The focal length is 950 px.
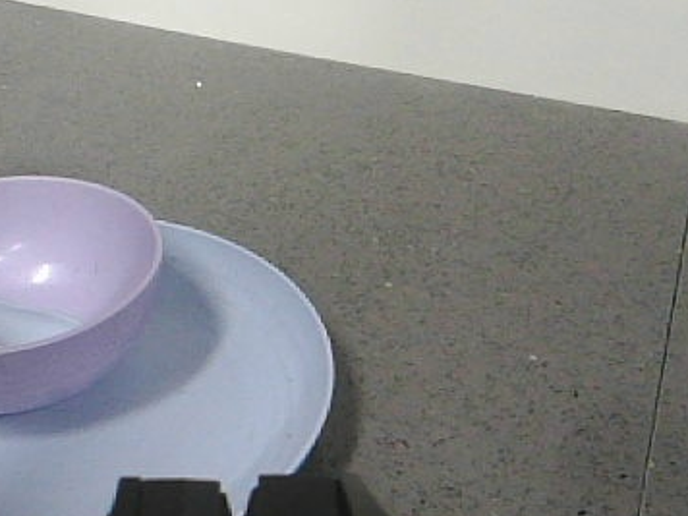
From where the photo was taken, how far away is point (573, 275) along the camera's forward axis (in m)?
0.504

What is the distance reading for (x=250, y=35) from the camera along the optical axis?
0.749 meters

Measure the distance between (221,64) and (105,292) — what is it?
333 millimetres

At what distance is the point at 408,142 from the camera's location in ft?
2.037

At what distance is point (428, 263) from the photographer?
0.504 m

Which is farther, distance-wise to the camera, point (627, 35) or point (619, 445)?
point (627, 35)

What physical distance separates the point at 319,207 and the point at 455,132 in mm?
138

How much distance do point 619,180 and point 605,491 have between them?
0.857 feet

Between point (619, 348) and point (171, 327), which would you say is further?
point (619, 348)

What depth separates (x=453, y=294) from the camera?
483 millimetres

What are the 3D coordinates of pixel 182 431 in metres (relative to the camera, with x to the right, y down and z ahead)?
(-0.064, 0.070, 0.377)

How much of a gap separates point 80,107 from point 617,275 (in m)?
0.359

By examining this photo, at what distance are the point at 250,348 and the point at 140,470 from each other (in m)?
0.081

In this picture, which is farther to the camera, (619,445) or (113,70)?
(113,70)

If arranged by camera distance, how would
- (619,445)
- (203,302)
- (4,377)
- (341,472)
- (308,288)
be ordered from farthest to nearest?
(308,288), (203,302), (619,445), (341,472), (4,377)

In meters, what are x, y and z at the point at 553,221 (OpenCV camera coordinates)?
(0.115, -0.020, 0.550)

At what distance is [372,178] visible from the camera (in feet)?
1.898

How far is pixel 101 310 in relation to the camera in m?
0.421

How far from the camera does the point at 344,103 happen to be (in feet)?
2.187

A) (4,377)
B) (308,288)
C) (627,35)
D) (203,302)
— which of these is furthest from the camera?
(627,35)

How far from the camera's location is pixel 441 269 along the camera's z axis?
1.640 ft

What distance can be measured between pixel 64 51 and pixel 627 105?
407 millimetres

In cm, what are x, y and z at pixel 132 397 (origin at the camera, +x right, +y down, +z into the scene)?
(-8.8, 5.8, 39.0)
